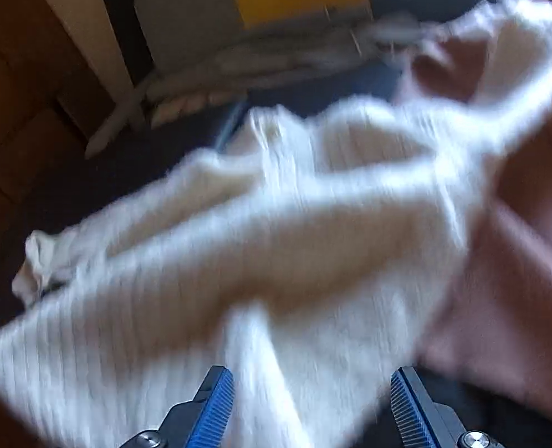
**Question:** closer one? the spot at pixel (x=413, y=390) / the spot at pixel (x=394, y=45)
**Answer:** The spot at pixel (x=413, y=390)

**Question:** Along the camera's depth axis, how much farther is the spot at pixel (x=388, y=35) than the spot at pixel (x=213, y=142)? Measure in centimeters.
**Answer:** Approximately 17.2cm

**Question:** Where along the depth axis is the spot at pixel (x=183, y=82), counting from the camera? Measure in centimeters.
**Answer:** Approximately 90.7cm

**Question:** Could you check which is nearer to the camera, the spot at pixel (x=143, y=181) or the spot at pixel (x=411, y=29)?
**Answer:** The spot at pixel (x=143, y=181)

